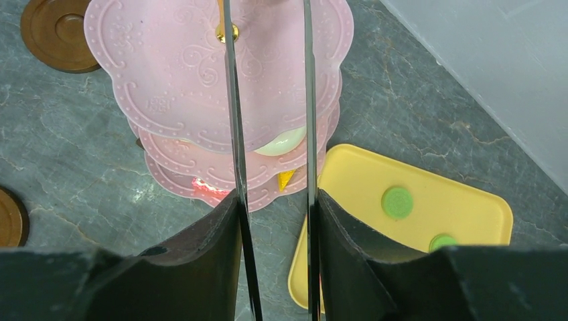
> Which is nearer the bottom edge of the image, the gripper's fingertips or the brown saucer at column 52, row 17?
The gripper's fingertips.
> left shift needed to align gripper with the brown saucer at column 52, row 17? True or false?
True.
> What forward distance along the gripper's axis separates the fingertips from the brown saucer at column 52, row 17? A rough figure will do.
282 mm.
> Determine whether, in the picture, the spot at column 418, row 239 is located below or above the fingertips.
Below.
